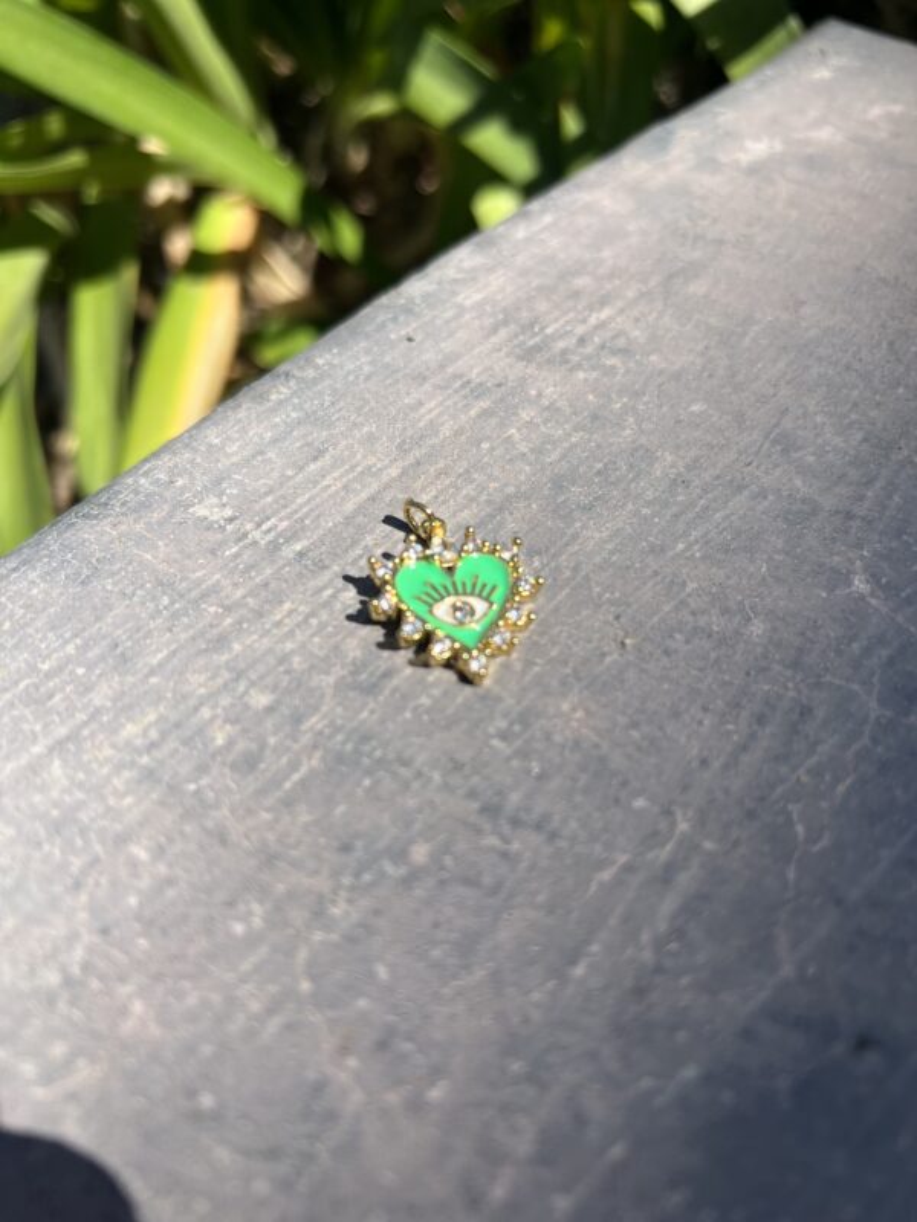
The range from the camera to the gold setting is 0.211 meters.
In this image, the depth of the green enamel heart is roughly 0.208 meters.
The camera sees the spot at pixel x=110, y=147 at a depth of 0.305 meters.
